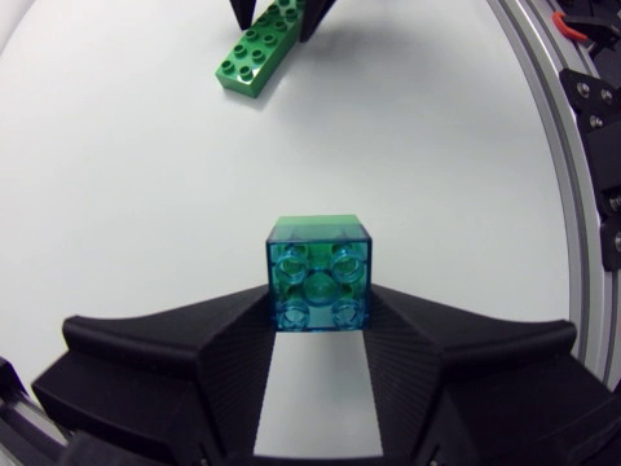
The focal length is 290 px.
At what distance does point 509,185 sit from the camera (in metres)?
0.17

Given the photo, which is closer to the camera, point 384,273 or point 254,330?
point 254,330

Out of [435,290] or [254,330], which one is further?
[435,290]

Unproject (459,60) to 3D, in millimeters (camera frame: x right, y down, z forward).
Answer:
(121, -138, 185)

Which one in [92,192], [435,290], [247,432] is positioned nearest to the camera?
[247,432]

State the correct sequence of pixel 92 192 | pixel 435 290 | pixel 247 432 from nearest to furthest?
pixel 247 432
pixel 435 290
pixel 92 192

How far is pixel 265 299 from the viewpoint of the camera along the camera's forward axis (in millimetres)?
89

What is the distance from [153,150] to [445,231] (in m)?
0.21

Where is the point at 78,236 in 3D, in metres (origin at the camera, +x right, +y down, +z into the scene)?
(-0.197, 0.007, 0.192)

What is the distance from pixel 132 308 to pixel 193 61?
7.89 inches

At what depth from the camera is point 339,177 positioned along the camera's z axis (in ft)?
0.60

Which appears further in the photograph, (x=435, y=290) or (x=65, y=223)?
(x=65, y=223)

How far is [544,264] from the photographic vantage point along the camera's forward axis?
16.7 cm

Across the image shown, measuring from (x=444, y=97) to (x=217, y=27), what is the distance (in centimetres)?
19.8

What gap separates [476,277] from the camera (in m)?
0.17

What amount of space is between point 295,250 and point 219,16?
0.787 feet

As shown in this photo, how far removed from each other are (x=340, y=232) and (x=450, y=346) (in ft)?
0.21

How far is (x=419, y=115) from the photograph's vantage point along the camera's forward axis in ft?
0.60

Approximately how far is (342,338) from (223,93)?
189 mm

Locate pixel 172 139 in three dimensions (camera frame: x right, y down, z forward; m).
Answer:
(-0.103, -0.068, 0.193)

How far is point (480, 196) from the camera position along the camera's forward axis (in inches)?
6.90

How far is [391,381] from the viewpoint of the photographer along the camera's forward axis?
0.209 feet

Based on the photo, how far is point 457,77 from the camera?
0.604ft
